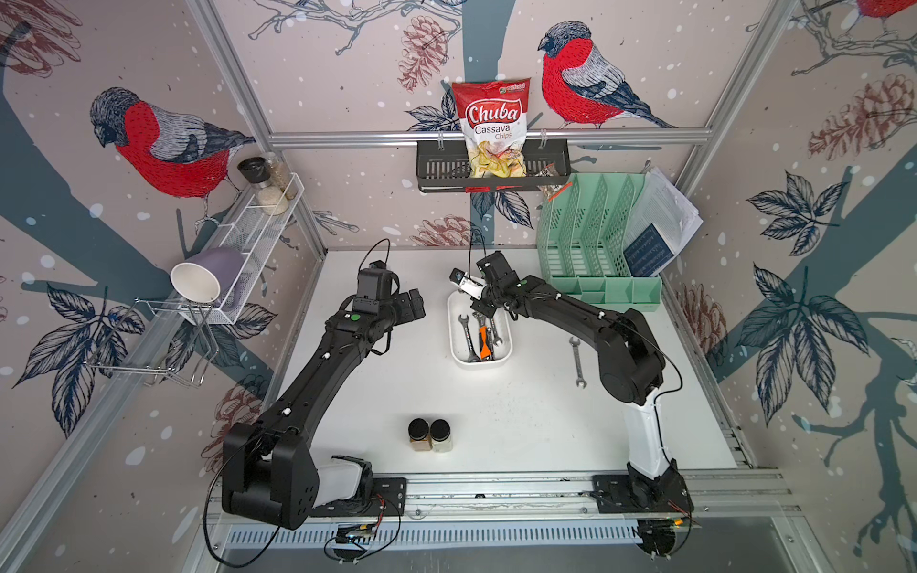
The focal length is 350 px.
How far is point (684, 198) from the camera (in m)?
0.937
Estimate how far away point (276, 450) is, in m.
0.399
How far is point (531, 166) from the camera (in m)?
0.962
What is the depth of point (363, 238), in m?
1.256
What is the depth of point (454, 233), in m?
1.244
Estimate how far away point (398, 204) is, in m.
1.168
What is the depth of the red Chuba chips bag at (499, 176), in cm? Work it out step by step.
Edge pixels: (473, 176), (525, 176)
Actual size: about 13.4 cm
Apparent size = 525 - 473 = 52 px
Depth = focal length * actual size / apparent size = 350 * 13.4 / 52 = 90.2 cm
